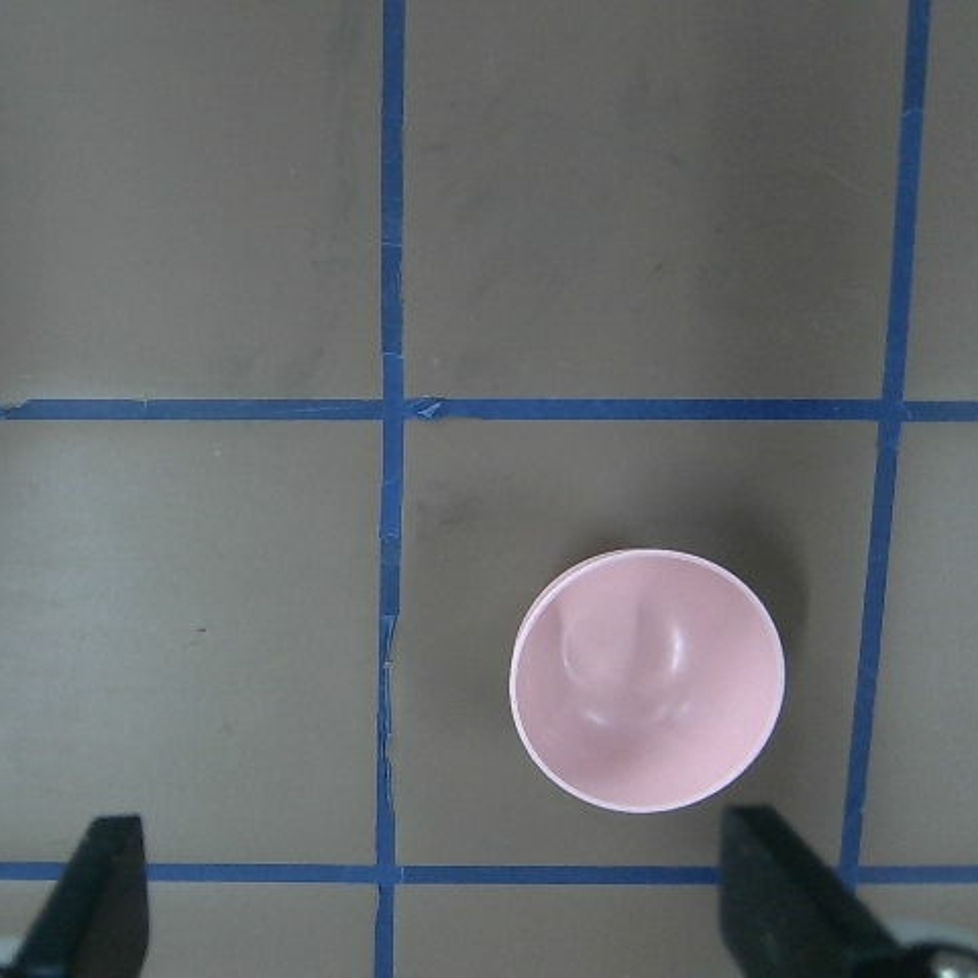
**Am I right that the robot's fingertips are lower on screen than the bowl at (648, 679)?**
yes

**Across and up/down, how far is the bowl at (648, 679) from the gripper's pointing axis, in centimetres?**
right: 13 / down: 7

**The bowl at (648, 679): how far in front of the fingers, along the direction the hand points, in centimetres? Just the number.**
30

